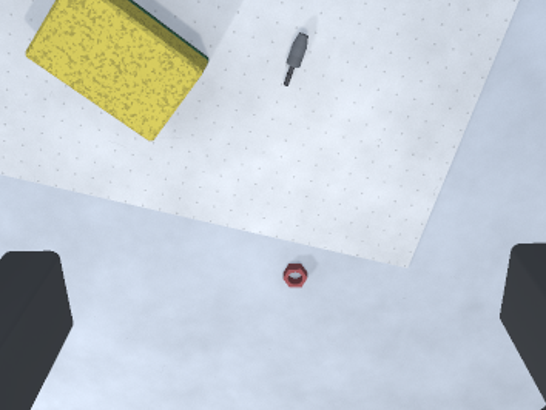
> How far back from the lens is the nut @ column 295, row 281 (cm)? Round it.
Roughly 44 centimeters.
> What depth would a depth sensor at the camera report for the plug @ column 296, row 56 (cm)? Round it.
Roughly 36 centimeters.
> Camera-to-sponge @ column 116, row 54 range (cm)? Round it.
Roughly 34 centimeters.
> Determine whether the point at column 407, row 57 is positioned at a distance of less than 80 centimeters from the camera. True or false?
True.
> Which of the point at column 401, row 144 or the point at column 463, row 346 is the shorter distance from the camera?
The point at column 401, row 144.
> The point at column 465, row 167 or the point at column 91, row 399, farther from camera?
The point at column 91, row 399.
